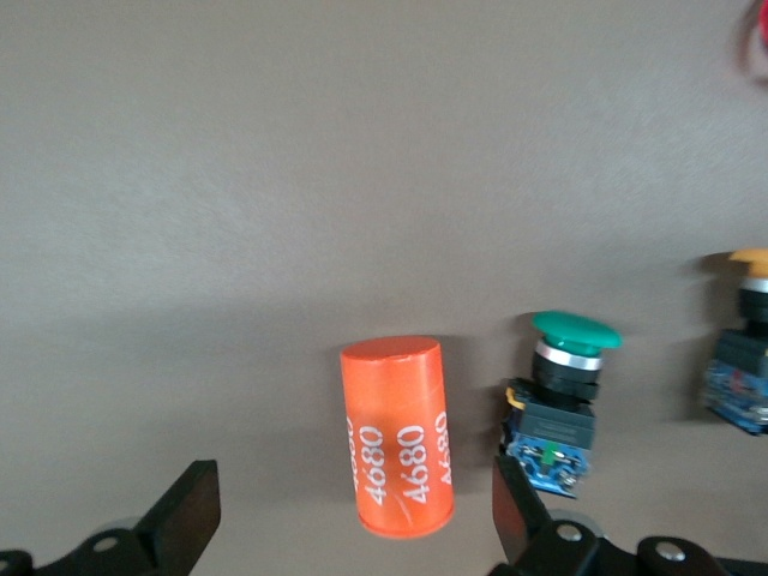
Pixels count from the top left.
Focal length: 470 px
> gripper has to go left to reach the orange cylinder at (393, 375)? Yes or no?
No
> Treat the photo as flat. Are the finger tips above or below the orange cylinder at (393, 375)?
Below
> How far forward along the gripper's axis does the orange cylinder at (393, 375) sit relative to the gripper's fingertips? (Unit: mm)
Approx. 34 mm
